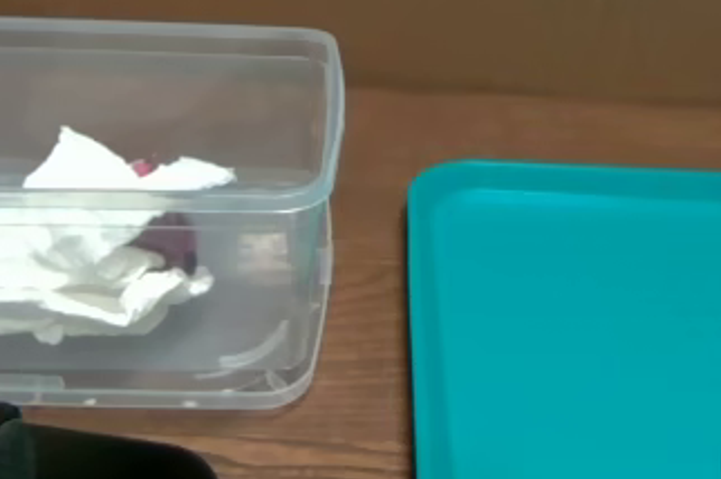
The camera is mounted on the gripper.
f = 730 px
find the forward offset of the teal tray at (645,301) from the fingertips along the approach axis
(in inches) 9.9 in
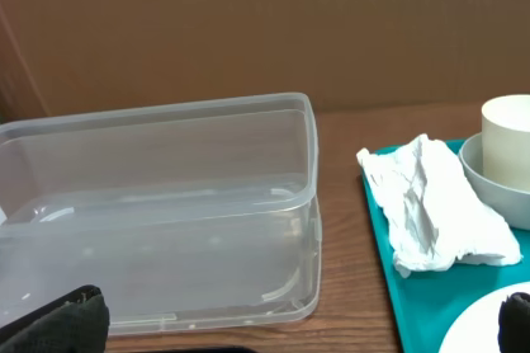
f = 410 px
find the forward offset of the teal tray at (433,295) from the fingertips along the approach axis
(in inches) 6.1 in
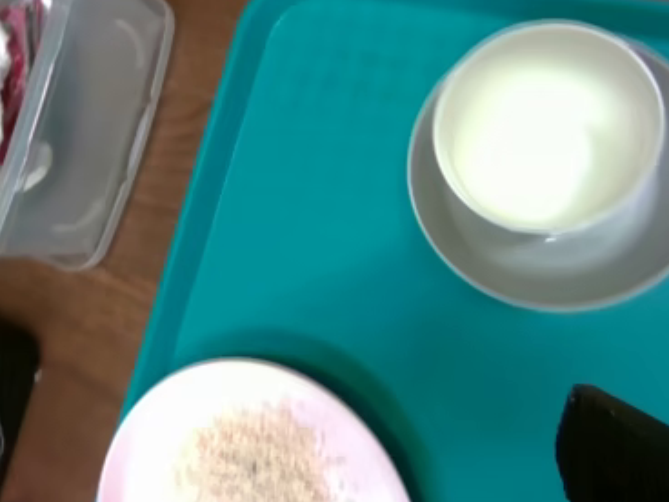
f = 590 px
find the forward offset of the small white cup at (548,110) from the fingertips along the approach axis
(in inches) 5.3 in
